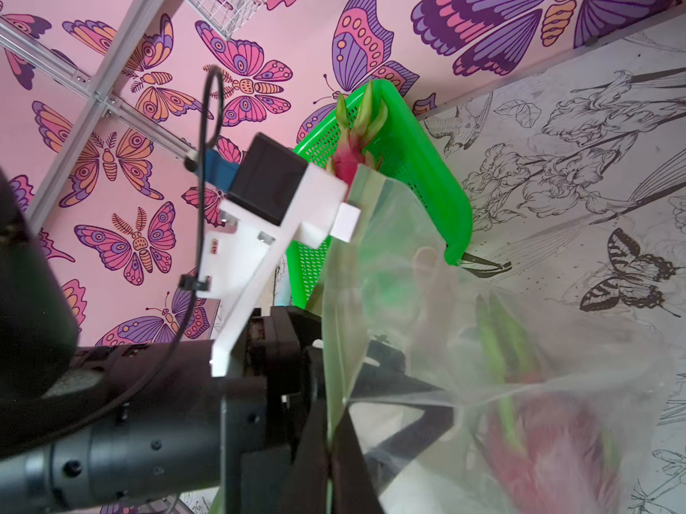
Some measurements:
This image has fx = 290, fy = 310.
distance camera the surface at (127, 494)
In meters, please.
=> 0.098 m.
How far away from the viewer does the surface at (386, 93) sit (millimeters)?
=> 469 mm.
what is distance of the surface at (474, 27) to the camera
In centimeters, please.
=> 42.6 cm.
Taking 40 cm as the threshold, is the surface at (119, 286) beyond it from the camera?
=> Yep.
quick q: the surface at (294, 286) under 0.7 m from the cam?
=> Yep.
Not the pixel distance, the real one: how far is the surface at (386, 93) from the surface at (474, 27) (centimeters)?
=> 14.3 cm.
